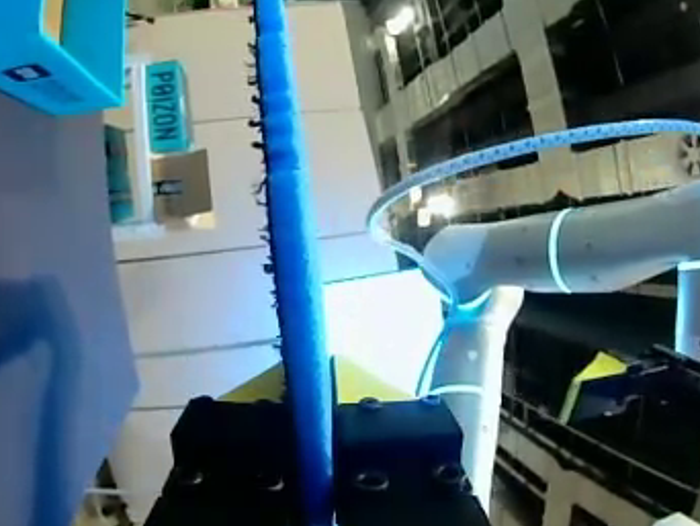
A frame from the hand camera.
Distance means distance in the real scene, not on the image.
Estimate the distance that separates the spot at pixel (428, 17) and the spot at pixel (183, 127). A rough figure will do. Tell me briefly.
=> About 606 centimetres.
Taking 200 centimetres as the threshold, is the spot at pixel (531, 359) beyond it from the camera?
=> Yep
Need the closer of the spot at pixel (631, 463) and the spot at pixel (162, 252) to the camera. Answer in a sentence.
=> Pretty sure it's the spot at pixel (162, 252).
